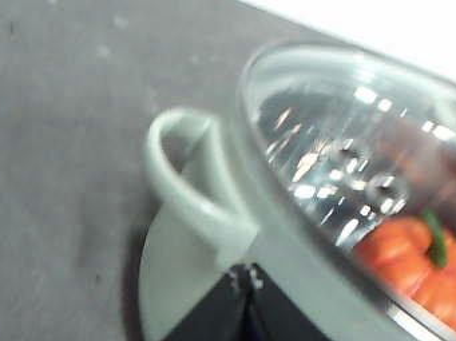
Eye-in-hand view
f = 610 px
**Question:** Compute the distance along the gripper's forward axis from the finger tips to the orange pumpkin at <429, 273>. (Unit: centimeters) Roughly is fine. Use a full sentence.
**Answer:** Depth-wise, along the approach, the orange pumpkin at <429, 273> lies in front of the fingers by 14 centimeters.

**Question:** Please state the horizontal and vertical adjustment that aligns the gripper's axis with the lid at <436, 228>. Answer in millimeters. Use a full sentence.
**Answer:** Aligning the claw with the lid at <436, 228> in the gripper's own frame takes 98 millimeters right and 69 millimeters down.

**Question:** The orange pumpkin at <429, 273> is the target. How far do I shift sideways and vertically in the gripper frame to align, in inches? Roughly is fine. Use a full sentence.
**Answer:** The in-plane displacement from the gripper axis to the orange pumpkin at <429, 273> amounts to 4 inches right and 3 inches down.

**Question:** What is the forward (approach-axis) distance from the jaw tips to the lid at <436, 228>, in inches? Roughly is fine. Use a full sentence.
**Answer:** The gripper's remaining advance to be level with the lid at <436, 228> is 6 inches.

